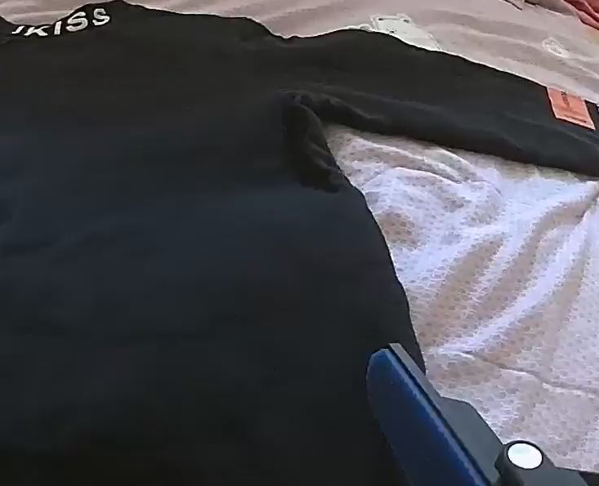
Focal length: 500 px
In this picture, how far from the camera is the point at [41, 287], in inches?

roughly 8 inches

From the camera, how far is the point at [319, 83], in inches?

roughly 14 inches

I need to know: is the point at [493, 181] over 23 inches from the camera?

no

